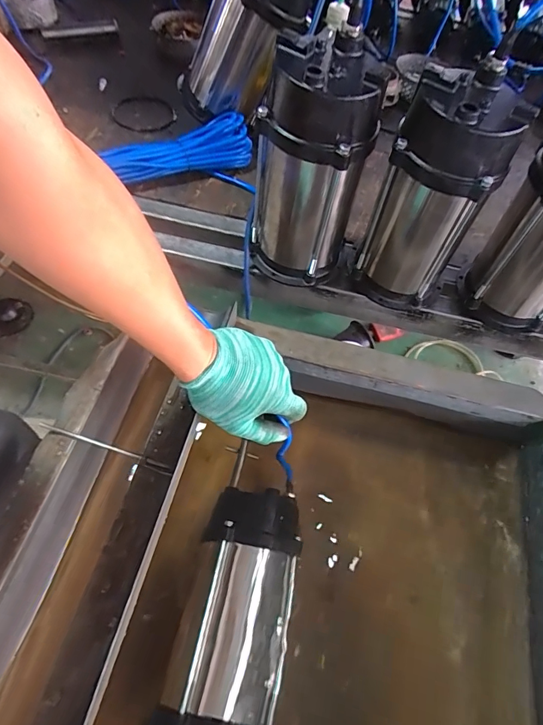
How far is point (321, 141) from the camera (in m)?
0.43
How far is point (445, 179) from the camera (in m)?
0.45
